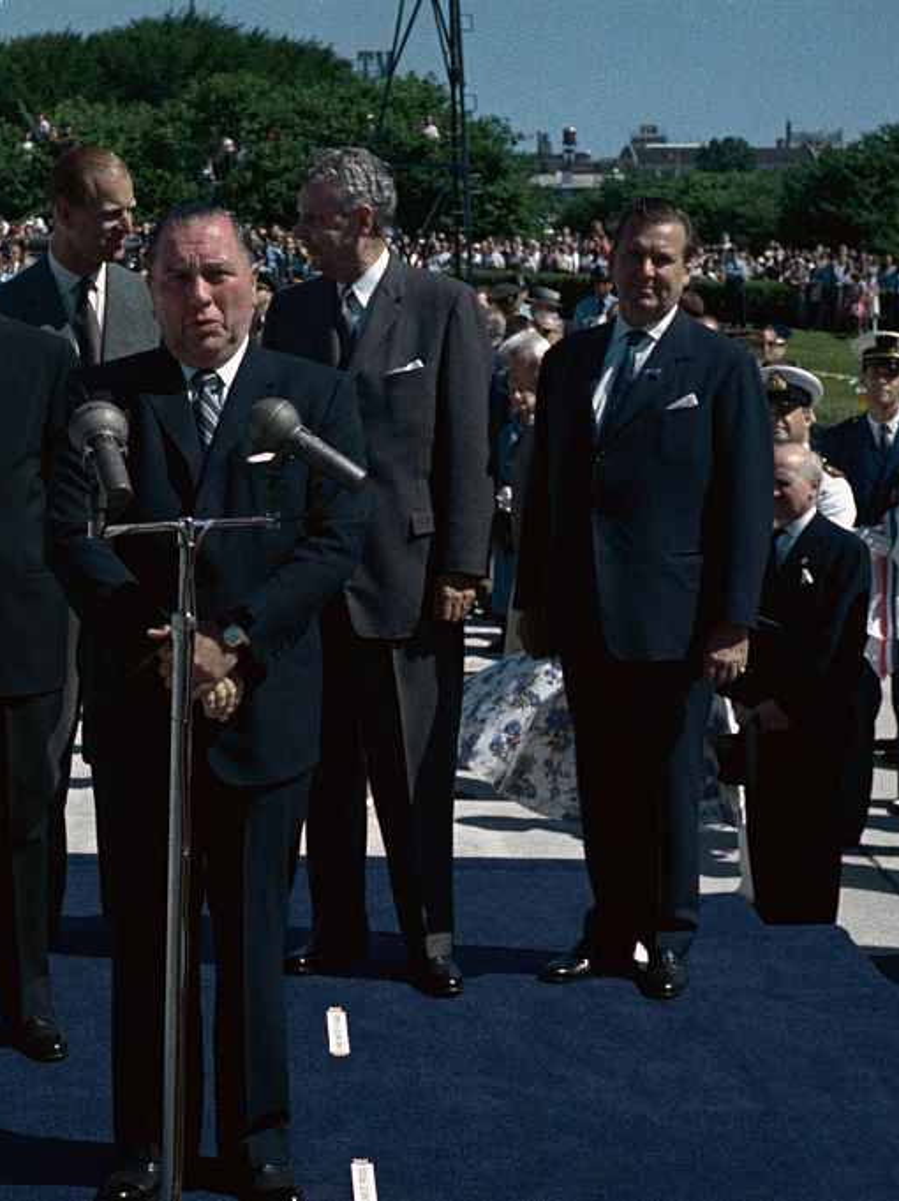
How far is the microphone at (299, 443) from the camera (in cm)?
404.3
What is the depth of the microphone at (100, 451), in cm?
408.2
